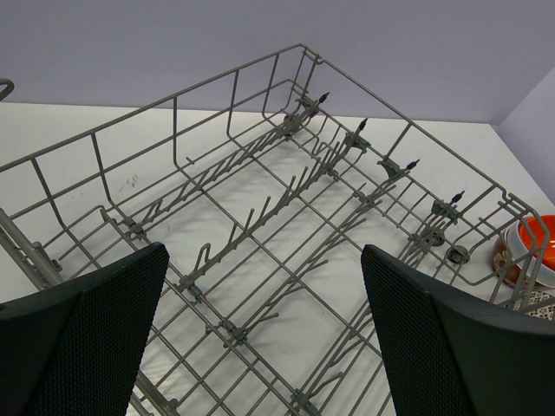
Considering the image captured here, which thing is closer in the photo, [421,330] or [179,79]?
[421,330]

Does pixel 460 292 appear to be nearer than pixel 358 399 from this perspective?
Yes

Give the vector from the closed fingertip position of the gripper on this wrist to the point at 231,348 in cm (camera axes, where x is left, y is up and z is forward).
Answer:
(4.3, -13.5, 22.3)

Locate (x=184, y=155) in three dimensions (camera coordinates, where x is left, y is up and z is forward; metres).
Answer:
(0.151, 0.090, 0.559)

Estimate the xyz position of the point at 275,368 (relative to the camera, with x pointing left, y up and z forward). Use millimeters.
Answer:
(1, -185, 394)

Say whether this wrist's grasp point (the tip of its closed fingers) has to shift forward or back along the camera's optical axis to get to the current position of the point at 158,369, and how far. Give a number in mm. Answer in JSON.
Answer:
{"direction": "forward", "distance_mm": 213}

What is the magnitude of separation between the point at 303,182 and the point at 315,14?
0.887ft

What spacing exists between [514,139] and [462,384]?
0.987 meters

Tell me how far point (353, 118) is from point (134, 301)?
699mm

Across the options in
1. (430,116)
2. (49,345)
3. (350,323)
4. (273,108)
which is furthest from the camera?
(430,116)

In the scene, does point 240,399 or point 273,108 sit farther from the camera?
point 273,108

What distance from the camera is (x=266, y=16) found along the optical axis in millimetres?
526

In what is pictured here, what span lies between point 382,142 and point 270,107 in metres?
0.249

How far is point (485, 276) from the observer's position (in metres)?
0.570

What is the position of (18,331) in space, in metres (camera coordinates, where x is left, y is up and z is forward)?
(0.050, -0.023, 0.065)

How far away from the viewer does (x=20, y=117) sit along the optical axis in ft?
1.756

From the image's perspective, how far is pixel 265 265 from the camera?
471 millimetres

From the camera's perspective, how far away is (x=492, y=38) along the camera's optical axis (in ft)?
2.147

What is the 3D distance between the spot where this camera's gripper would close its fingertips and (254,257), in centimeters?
32.9

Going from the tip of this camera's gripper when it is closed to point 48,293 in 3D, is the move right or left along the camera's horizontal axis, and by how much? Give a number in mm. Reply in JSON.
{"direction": "left", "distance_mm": 55}

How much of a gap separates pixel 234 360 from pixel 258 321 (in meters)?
0.053

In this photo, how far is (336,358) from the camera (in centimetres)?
41.6

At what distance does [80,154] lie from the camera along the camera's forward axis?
0.515 meters

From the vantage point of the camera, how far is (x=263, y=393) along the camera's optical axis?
1.227 ft

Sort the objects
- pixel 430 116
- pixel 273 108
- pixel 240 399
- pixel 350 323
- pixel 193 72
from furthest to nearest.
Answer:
pixel 430 116, pixel 273 108, pixel 193 72, pixel 350 323, pixel 240 399

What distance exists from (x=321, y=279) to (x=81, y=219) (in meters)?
0.337

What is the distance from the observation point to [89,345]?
0.089 meters
